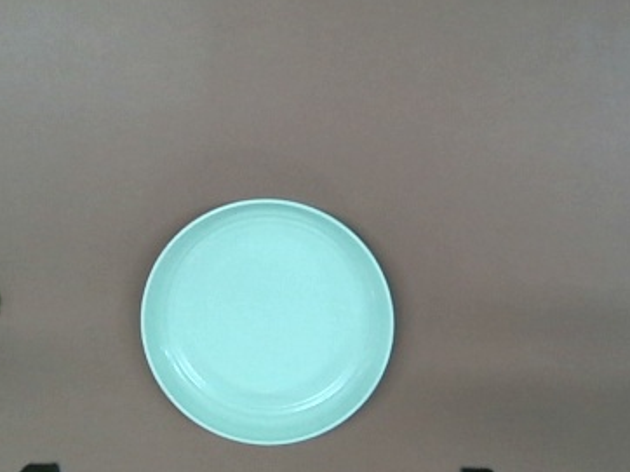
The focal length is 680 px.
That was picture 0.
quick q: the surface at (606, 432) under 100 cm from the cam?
Yes

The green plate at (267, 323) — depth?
Roughly 55.0 cm

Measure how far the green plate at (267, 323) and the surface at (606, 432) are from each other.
Roughly 30.0 cm

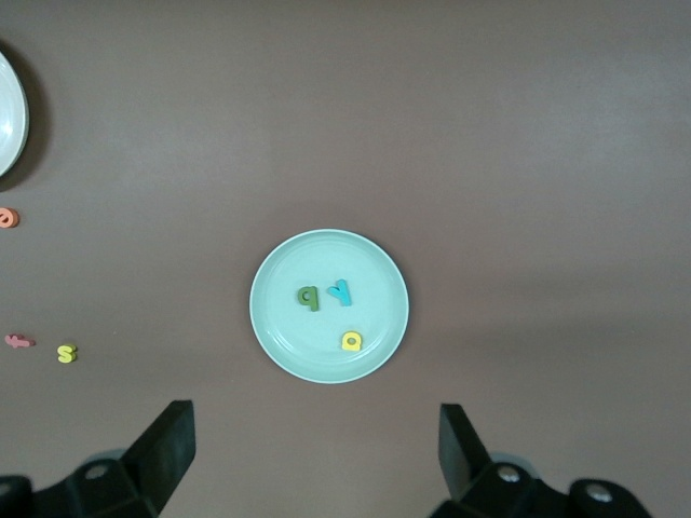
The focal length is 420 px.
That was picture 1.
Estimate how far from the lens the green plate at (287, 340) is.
Roughly 55.0 cm

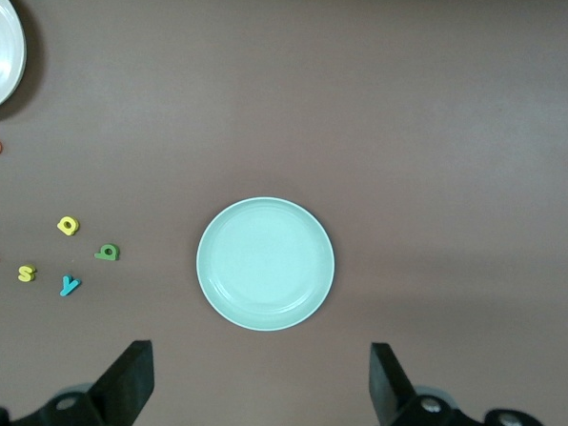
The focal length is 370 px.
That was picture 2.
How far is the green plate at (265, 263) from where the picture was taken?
Roughly 55.2 cm

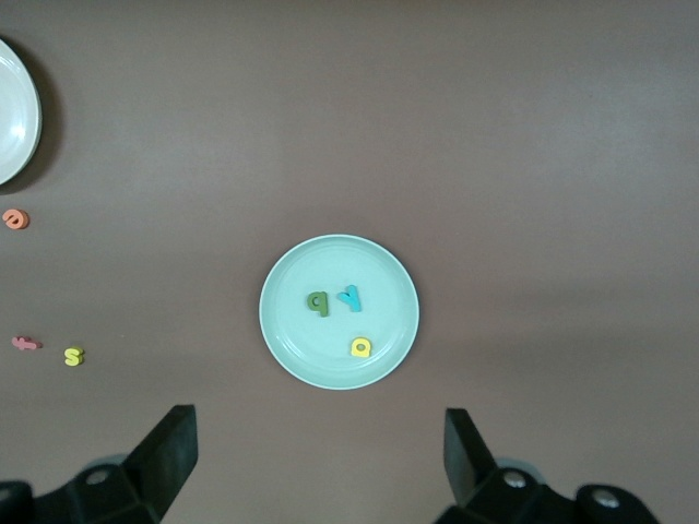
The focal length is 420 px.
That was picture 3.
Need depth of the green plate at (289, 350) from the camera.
Roughly 55.2 cm

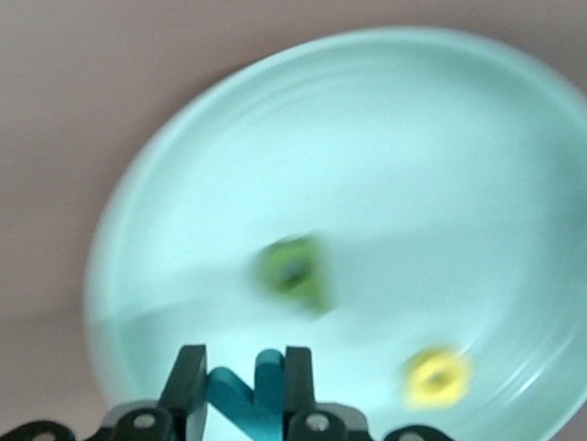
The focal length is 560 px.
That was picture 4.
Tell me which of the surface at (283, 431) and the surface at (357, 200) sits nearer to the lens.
The surface at (283, 431)

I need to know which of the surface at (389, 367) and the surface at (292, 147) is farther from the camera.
The surface at (389, 367)

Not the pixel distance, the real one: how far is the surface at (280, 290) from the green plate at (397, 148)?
Roughly 7.1 cm

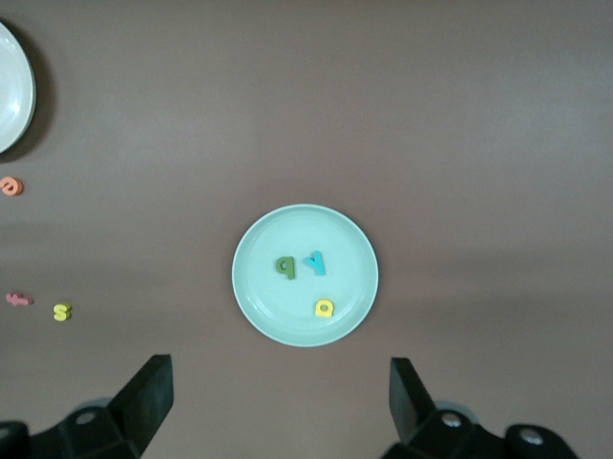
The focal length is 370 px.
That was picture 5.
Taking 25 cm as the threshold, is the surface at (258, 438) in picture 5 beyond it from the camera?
Yes

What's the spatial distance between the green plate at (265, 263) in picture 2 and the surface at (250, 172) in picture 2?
Roughly 13.7 cm

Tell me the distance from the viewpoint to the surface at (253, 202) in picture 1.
Roughly 53.0 cm

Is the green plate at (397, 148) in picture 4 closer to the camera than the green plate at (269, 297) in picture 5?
Yes

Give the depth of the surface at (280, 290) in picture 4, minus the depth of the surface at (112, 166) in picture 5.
-29.6 cm

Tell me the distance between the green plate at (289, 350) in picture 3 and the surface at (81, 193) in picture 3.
Roughly 33.8 cm

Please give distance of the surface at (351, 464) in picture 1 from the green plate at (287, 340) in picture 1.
Roughly 20.1 cm

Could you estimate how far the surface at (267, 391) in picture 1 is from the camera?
Roughly 56.9 cm

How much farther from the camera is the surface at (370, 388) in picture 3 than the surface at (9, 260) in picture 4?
35.1 cm

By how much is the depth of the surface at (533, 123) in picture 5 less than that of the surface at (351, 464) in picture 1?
9.4 cm

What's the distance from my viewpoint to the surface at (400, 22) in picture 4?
Roughly 19.5 cm

